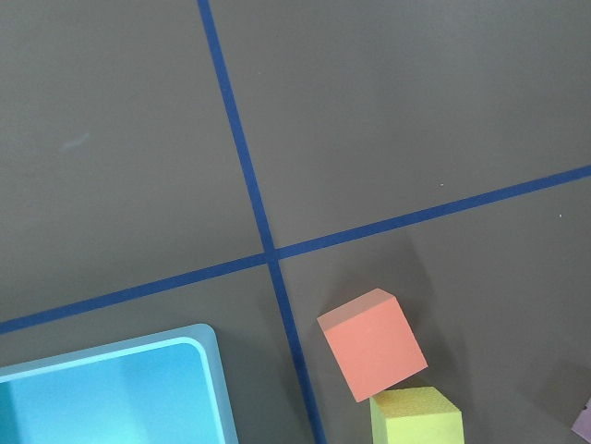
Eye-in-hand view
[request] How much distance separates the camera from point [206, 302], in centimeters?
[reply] Point [206, 302] sits about 38.0 cm away.
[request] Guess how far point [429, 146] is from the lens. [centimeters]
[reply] I'd say 39.6 cm.
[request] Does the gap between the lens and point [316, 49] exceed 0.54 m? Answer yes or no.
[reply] No
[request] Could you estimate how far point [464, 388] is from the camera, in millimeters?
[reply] 389 mm or so.
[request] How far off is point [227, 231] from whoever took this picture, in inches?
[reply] The camera is 15.1 in from point [227, 231].
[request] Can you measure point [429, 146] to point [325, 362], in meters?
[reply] They're about 0.218 m apart.
